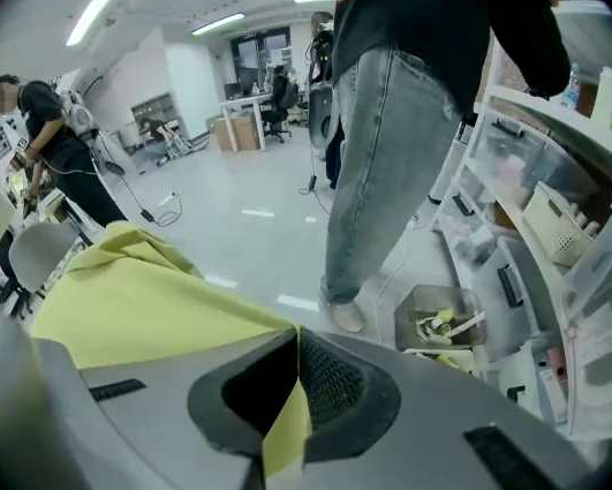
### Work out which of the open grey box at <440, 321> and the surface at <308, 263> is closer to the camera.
The open grey box at <440, 321>

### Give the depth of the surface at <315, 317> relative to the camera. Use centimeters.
~82.2 cm

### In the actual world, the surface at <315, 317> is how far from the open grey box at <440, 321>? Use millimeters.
~634 mm

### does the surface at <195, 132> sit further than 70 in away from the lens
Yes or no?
Yes

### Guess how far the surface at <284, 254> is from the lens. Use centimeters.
~108.8 cm

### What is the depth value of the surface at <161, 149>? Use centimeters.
~247.7 cm

